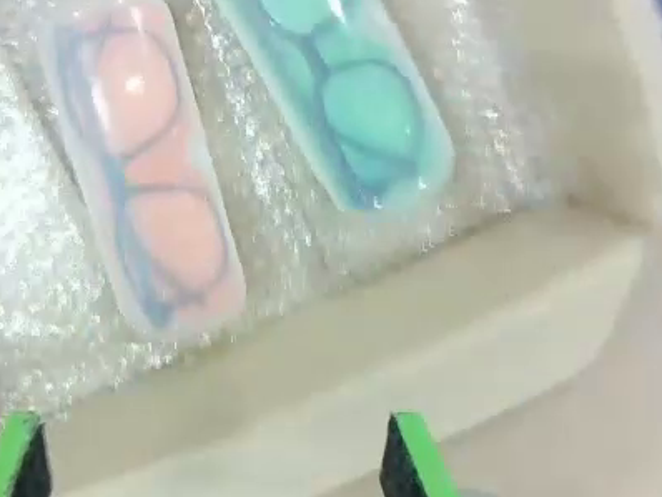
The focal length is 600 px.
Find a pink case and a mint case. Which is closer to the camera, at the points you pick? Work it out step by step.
Pink case: pixel (142, 163), depth ≈ 27.9 cm
Mint case: pixel (325, 47), depth ≈ 24.3 cm
Comparison: 24.3 < 27.9
Closer: mint case
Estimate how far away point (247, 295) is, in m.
0.302
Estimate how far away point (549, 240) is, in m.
0.245
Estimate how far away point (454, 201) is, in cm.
29.0
